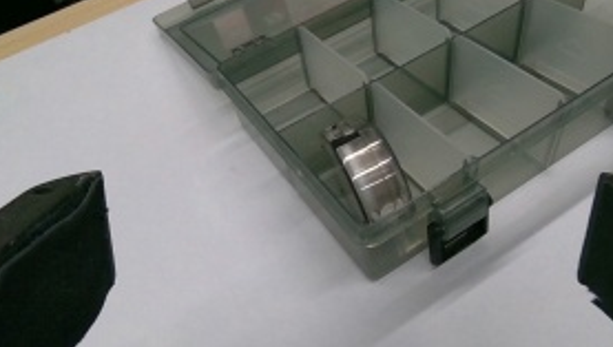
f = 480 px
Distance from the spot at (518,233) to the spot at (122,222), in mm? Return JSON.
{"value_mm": 184}
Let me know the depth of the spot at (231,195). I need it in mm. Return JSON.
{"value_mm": 238}
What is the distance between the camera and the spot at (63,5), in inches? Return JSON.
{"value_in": 60.8}
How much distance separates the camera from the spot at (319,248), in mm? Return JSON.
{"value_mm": 207}
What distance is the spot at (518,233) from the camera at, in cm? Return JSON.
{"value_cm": 19.4}
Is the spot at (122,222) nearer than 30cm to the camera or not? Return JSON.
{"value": true}
